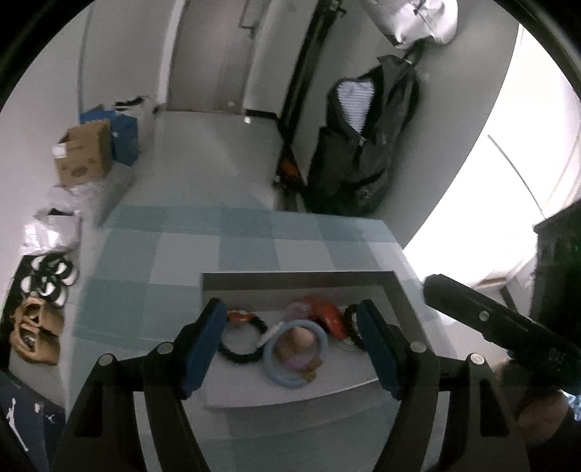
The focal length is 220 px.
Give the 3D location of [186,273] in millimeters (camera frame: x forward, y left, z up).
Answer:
(216, 108, -27)

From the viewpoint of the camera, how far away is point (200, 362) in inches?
2.89

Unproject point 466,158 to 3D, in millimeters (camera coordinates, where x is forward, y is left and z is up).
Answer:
(295, -326, 165)

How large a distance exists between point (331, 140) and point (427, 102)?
0.856 ft

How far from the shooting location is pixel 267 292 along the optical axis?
0.19 m

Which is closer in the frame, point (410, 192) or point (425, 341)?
point (425, 341)

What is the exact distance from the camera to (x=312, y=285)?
194 millimetres

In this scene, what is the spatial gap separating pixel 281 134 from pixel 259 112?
0.52m

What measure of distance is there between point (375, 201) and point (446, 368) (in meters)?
0.53

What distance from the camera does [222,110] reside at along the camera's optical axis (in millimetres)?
1948

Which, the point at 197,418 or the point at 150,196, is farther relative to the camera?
the point at 150,196

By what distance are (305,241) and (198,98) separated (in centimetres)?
233.0

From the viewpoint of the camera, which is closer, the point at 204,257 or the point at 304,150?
the point at 204,257

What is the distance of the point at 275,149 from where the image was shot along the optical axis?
5.125 feet

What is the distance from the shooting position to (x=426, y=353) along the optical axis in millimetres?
64

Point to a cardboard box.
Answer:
[85, 154]

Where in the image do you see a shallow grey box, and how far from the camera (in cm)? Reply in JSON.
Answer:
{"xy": [298, 279], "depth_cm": 18.4}

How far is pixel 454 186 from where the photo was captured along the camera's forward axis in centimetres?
34.3

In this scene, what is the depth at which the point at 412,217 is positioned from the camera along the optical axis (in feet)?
1.47

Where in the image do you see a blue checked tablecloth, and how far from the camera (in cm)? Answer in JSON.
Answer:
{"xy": [181, 254], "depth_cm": 23.0}

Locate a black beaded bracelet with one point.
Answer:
(241,343)

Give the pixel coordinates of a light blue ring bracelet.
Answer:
(296, 354)
